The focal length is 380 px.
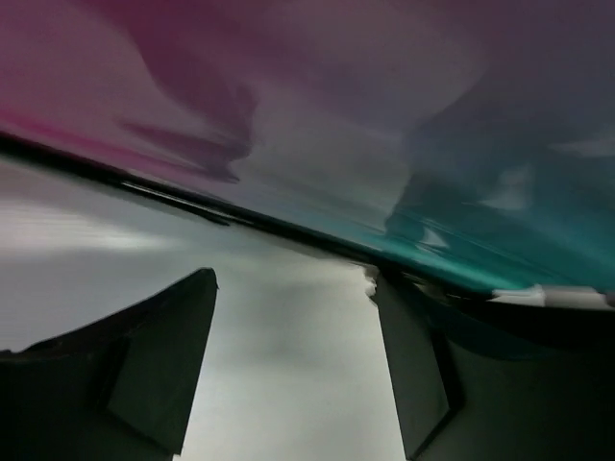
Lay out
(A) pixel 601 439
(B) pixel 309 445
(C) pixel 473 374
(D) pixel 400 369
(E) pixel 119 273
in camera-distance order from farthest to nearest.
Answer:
(B) pixel 309 445, (E) pixel 119 273, (D) pixel 400 369, (C) pixel 473 374, (A) pixel 601 439

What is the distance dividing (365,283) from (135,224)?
0.196 metres

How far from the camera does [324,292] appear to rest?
0.302 metres

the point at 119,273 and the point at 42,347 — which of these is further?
the point at 119,273

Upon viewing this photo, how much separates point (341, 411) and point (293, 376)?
6.8 cm

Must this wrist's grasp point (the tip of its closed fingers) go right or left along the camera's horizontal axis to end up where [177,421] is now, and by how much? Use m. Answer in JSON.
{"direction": "left", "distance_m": 0.033}

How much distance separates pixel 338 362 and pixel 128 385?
255 mm

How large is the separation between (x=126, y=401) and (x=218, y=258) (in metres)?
0.169

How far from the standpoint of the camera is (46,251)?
18.8 cm

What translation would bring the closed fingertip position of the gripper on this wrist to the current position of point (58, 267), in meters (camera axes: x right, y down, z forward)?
(-0.124, 0.000, 0.042)

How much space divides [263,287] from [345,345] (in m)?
0.099

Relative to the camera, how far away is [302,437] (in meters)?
0.295

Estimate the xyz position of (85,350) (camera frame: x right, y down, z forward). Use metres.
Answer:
(-0.042, 0.022, 0.070)

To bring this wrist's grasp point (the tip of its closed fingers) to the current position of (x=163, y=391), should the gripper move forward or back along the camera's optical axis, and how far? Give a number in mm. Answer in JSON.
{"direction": "back", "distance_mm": 51}

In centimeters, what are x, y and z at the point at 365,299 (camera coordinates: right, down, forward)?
(4.9, 5.6, 33.2)

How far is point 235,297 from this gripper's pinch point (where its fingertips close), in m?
0.117

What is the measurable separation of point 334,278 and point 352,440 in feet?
0.489

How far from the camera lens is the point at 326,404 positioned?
1.016ft

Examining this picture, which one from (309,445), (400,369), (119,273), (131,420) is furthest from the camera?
(309,445)

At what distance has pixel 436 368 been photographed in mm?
78

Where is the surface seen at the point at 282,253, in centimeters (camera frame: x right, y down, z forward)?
(-2.1, 1.3, 27.6)

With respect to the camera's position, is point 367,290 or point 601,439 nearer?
point 601,439

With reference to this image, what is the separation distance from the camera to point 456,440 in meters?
0.073

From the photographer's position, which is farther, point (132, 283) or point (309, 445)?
point (309, 445)

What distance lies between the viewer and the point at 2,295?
0.583 ft

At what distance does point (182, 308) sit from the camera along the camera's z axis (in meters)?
0.112

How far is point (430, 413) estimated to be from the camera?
8.4 centimetres
